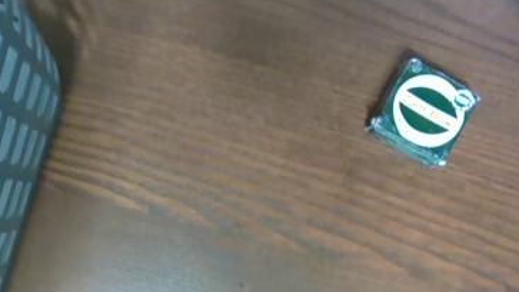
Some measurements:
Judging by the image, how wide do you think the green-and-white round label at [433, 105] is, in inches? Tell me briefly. The real width of the green-and-white round label at [433, 105] is roughly 2.2 in.
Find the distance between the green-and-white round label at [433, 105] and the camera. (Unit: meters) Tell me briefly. In camera coordinates, the green-and-white round label at [433, 105] has a depth of 0.357 m.
